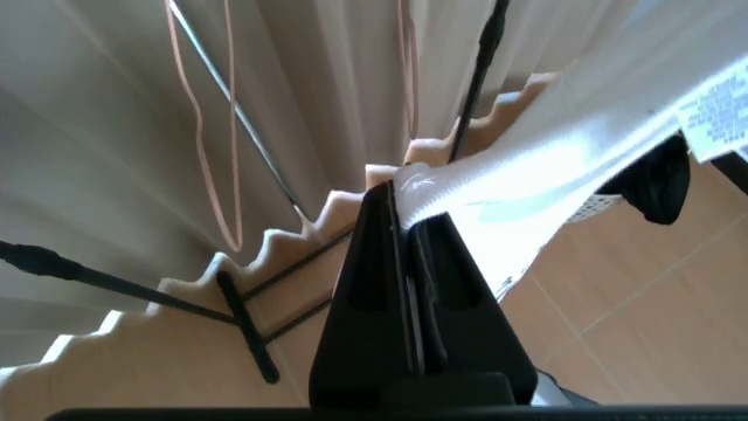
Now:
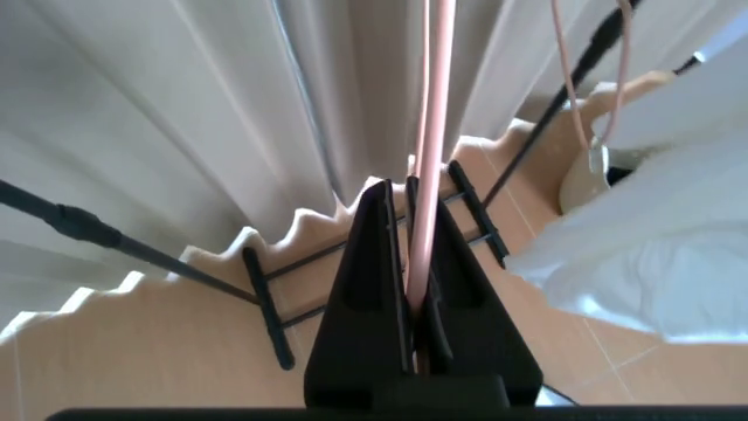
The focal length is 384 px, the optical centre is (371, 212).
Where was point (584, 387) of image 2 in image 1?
[556, 359]
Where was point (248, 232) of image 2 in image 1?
[220, 257]
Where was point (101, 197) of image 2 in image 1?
[66, 240]
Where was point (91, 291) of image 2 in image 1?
[71, 337]
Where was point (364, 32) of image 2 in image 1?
[290, 59]
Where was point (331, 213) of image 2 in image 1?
[298, 230]
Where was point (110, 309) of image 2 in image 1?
[93, 351]
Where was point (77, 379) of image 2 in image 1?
out of view
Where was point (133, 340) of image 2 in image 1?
[119, 378]
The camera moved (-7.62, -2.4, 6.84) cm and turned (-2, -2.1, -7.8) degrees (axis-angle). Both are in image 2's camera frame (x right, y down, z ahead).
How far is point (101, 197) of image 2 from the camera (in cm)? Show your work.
Match in image 1: (66, 240)
Lens distortion: small
With the camera's turn undone = (66, 240) rotated by (2, 2.1, 7.8) degrees = (88, 186)
Parallax in x = 88 - 101 = -13 px
Pixels from centre = 88 - 371 = -283 px
Depth = (focal length * move right - pixels from centre * move ahead) / parallax = (384 * (-7.62) - (-283) * 6.84) / (-13) = (-2926.08 - (-1935.72)) / (-13) = -990.36 / (-13) = 76.2 cm
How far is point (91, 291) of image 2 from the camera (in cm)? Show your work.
Match in image 1: (71, 337)
Lens distortion: small
With the camera's turn undone = (71, 337) rotated by (2, 2.1, 7.8) degrees = (83, 280)
Parallax in y = 280 - 291 = -11 px
Pixels from centre = 280 - 212 = 68 px
Depth = (focal length * move down - pixels from centre * move ahead) / parallax = (384 * (-2.4) - 68 * 6.84) / (-11) = (-921.6 - 465.12) / (-11) = -1386.72 / (-11) = 126.1 cm
